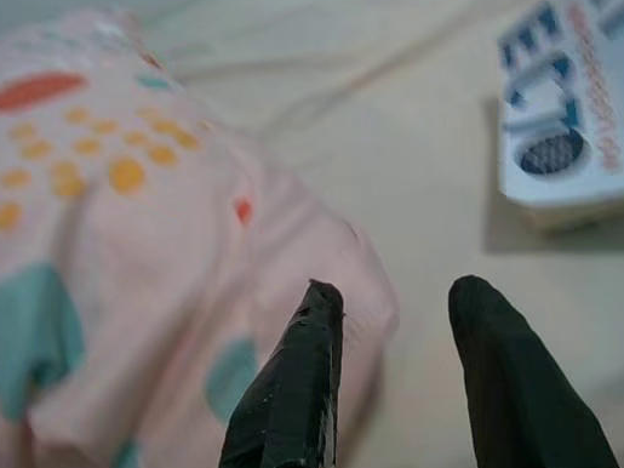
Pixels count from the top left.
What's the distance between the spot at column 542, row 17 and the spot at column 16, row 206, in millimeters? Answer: It's about 296 mm.
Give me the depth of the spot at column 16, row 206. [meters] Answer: About 0.212 m.
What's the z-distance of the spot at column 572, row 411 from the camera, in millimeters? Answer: That's 64 mm.
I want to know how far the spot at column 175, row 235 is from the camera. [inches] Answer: Somewhere near 7.9 in.
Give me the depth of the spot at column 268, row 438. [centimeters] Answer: Around 6.4 cm.
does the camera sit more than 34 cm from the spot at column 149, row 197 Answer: No.
